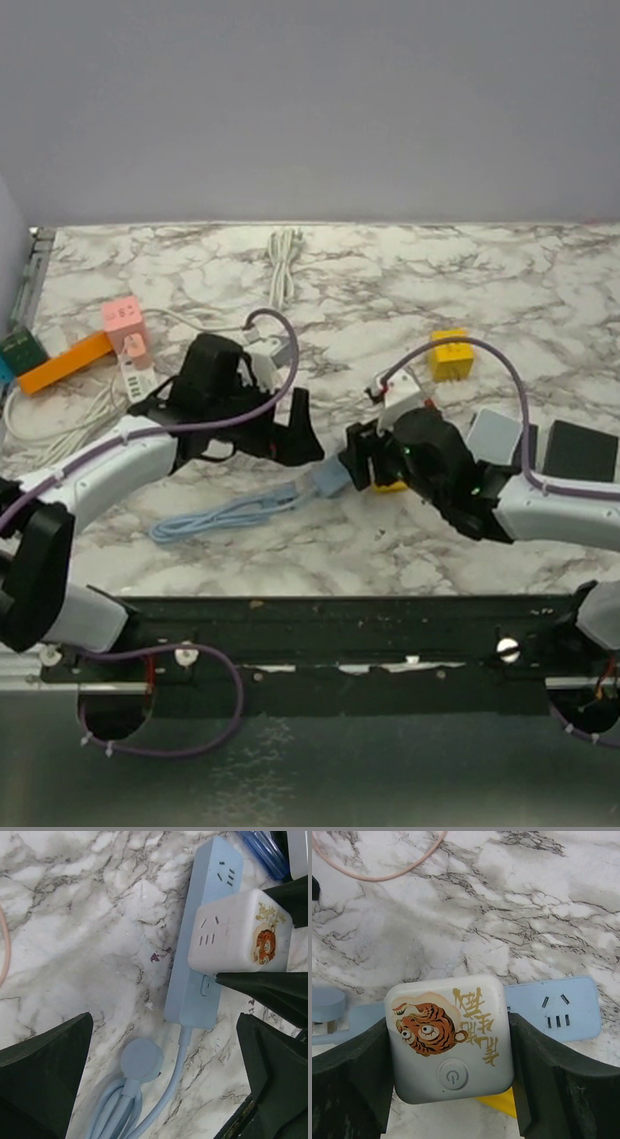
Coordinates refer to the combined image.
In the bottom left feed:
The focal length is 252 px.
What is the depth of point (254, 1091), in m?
0.125
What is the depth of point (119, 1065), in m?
0.234
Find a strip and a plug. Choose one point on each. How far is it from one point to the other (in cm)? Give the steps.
Strip: pixel (187, 988), depth ≈ 20.8 cm
Plug: pixel (236, 934), depth ≈ 16.7 cm
Difference in the image plane ≈ 4.8 cm
Depth difference = 20.8 − 16.7 = 4.1 cm
Distance = √(difference in the image plane² + depth difference²) = √(4.8² + 4.1²) = 6.3 cm
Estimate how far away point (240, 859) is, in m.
0.242
